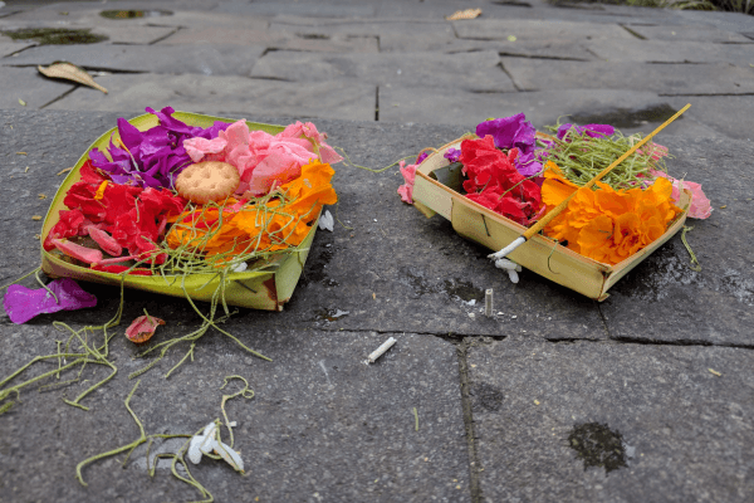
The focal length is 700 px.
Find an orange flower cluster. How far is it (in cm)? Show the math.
Location: (259, 218)
Edges: (171, 247), (334, 191)
Size in pixels = sqrt((334 - 171)^2 + (247 - 191)^2) = 172 px
Physical size: about 9.2 cm
Depth = focal length * physical size / size in pixels = 700 * 9.2 / 172 = 37.4 cm
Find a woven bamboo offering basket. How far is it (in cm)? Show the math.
Location: (510, 229)
Edges: (415, 194), (628, 269)
Size in pixels = sqrt((628 - 415)^2 + (269 - 194)^2) = 226 px
Physical size: about 12.2 cm
Depth = focal length * physical size / size in pixels = 700 * 12.2 / 226 = 37.8 cm
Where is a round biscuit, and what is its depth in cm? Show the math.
Location: (207, 181)
Edges: (176, 186), (240, 177)
Size in pixels = sqrt((240 - 176)^2 + (186 - 177)^2) = 65 px
Physical size: about 3.7 cm
Depth = focal length * physical size / size in pixels = 700 * 3.7 / 65 = 39.8 cm
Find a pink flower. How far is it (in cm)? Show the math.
Location: (264, 154)
Edges: (190, 155), (339, 156)
Size in pixels = sqrt((339 - 190)^2 + (156 - 155)^2) = 149 px
Physical size: about 8.9 cm
Depth = focal length * physical size / size in pixels = 700 * 8.9 / 149 = 41.8 cm
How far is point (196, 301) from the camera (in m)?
0.363
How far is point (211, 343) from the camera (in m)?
0.349
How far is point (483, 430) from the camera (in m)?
0.317
